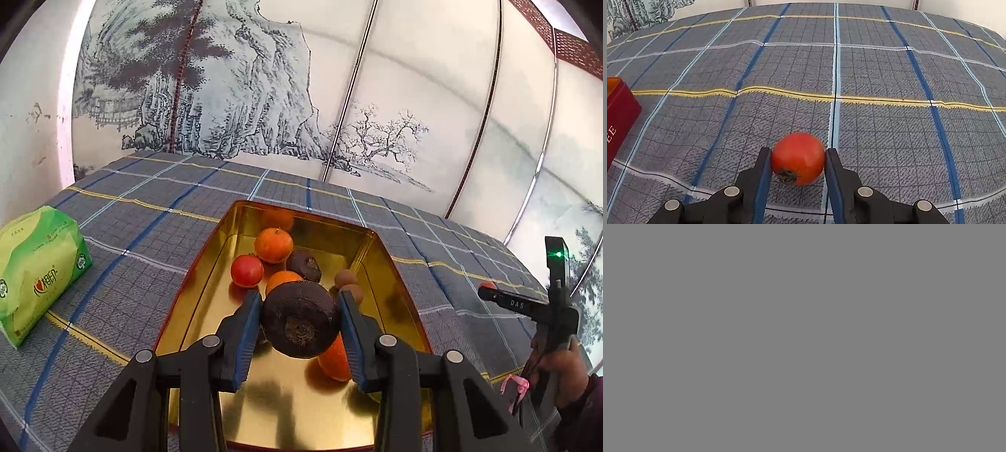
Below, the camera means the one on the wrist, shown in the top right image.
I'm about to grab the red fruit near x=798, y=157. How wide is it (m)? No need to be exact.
Approx. 0.03 metres.
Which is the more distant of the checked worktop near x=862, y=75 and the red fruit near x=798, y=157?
The checked worktop.
